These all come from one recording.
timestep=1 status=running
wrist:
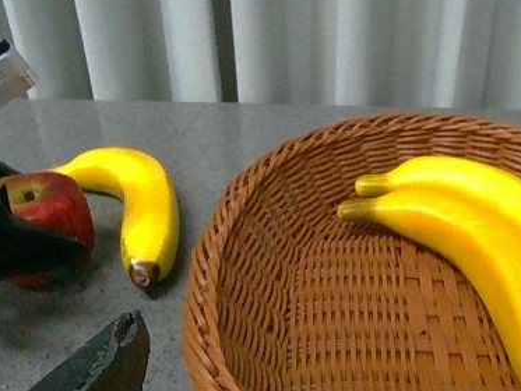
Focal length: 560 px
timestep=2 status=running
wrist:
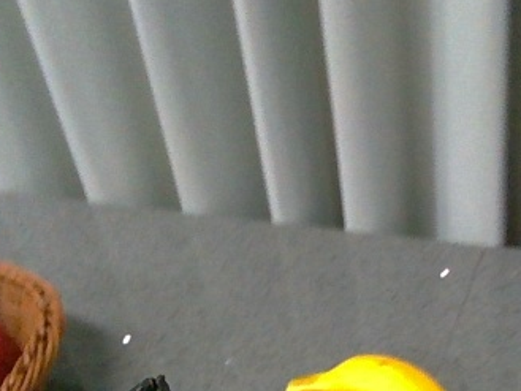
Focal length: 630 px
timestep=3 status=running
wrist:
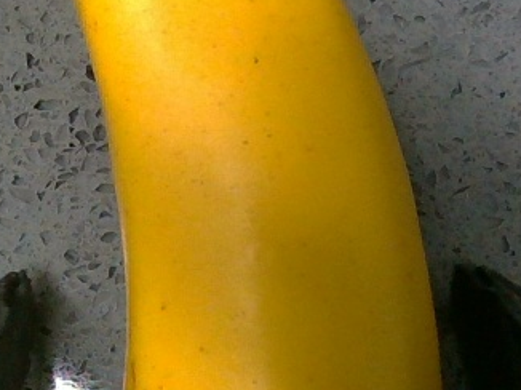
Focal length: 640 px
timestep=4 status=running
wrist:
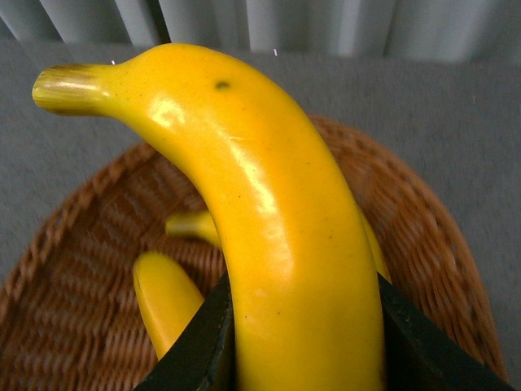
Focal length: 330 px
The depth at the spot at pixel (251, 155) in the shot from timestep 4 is 8 centimeters.
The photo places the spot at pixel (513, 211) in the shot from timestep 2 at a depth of 55 centimeters.
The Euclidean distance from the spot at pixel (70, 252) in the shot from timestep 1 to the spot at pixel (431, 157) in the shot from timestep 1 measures 25 centimeters.
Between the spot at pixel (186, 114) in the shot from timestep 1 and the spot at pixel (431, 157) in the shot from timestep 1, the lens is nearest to the spot at pixel (431, 157) in the shot from timestep 1.
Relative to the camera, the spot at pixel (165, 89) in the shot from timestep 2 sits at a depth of 64 centimeters.
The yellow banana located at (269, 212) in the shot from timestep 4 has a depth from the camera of 7 centimeters.
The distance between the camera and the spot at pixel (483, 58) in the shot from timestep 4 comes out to 39 centimeters.
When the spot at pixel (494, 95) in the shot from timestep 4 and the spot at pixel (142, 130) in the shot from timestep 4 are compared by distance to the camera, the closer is the spot at pixel (142, 130) in the shot from timestep 4.
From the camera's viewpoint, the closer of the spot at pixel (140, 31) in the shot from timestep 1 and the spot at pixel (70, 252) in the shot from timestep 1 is the spot at pixel (70, 252) in the shot from timestep 1.
